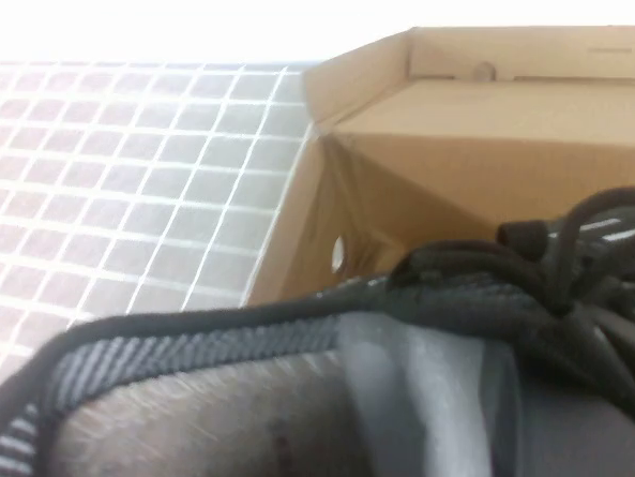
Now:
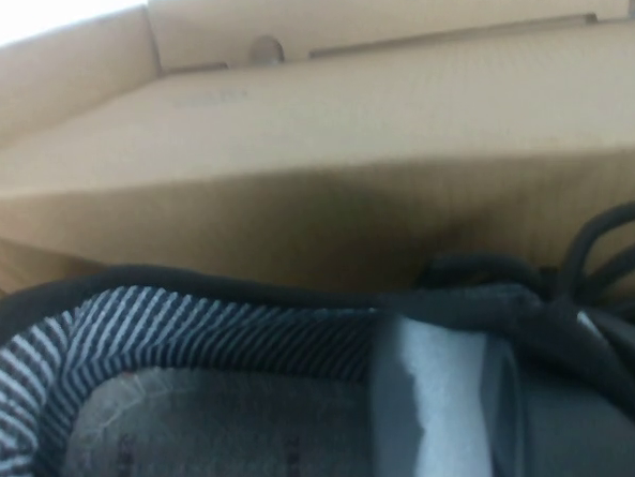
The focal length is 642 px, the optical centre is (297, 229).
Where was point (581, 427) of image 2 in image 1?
on the gripper
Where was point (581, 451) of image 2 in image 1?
on the gripper
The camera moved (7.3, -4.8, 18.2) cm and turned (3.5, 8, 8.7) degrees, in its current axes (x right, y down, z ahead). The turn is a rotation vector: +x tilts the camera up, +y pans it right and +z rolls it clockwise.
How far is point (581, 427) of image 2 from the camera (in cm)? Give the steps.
Match in image 1: it moves with the camera, so can't triangulate
Estimated depth ≈ 6.8 cm
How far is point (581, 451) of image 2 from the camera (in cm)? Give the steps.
Match in image 1: it moves with the camera, so can't triangulate
Estimated depth ≈ 6.1 cm
